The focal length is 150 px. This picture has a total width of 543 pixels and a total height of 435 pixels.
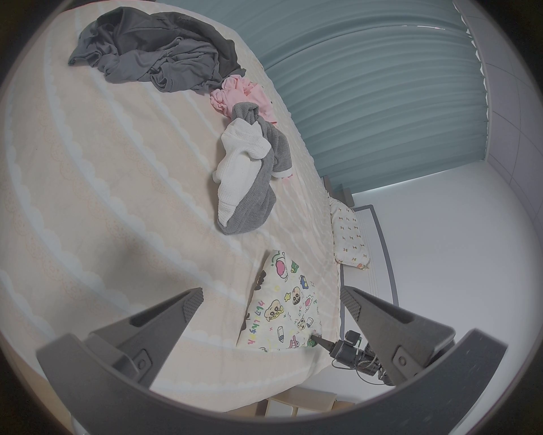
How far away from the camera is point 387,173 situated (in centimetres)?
141.9

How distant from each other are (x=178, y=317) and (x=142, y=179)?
6.66 inches

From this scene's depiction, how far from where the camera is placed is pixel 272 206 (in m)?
0.36

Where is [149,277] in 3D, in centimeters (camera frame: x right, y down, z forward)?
(-13.5, 6.7, 12.8)

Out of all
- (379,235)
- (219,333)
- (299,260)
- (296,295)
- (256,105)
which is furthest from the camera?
(379,235)

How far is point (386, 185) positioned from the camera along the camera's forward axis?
1528 millimetres

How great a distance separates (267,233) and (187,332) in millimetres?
255

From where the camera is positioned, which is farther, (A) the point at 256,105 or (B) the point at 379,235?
(B) the point at 379,235

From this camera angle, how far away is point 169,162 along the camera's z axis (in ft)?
0.59

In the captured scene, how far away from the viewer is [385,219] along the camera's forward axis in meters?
1.27

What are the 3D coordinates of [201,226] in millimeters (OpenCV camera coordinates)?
(-104, 14, 207)

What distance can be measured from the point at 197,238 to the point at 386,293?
131.9 cm

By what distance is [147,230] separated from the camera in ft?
0.46

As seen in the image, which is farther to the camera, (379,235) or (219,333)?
(379,235)

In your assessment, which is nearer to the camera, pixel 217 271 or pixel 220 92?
pixel 217 271

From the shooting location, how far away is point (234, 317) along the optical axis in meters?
0.21

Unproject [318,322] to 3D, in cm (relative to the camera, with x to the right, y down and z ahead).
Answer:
(16.7, 36.8, 43.4)

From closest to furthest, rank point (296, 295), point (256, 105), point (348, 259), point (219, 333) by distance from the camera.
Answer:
point (219, 333), point (256, 105), point (296, 295), point (348, 259)

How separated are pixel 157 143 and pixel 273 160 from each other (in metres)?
0.23

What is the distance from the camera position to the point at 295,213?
536mm

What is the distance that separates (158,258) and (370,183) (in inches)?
80.81

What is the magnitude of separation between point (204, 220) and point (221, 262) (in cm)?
7.0

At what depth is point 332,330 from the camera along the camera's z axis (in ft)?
2.24
